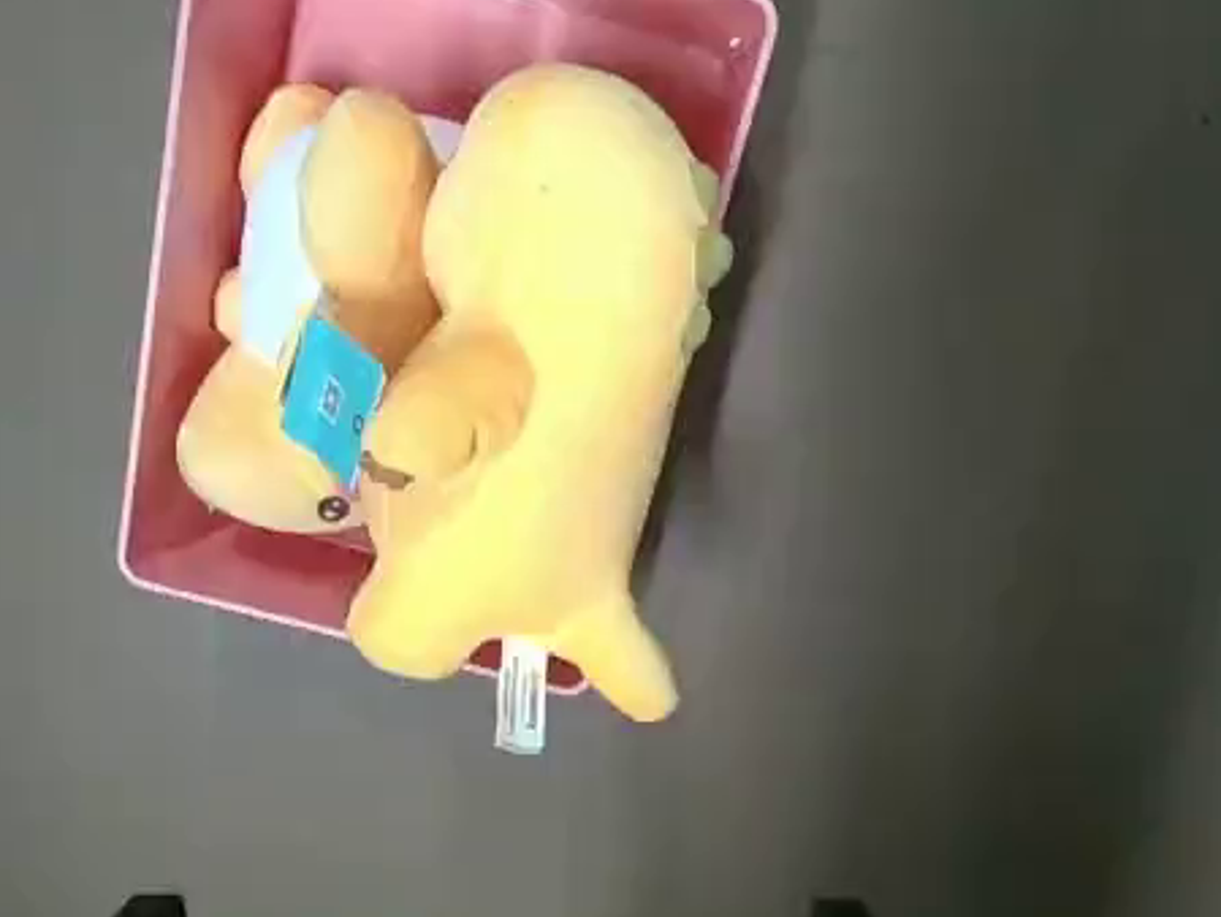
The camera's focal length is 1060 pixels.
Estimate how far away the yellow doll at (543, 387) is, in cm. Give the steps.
True span ≈ 22.4 cm
Opposite edges: (513, 633), (582, 68)
Apparent span = √((582 - 513)² + (633 - 68)²) = 569 px
Depth = focal length × true span / apparent span = 1060 × 22.4 / 569 = 41.7 cm
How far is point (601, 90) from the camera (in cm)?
40.0
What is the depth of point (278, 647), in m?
0.63
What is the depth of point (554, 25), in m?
0.52
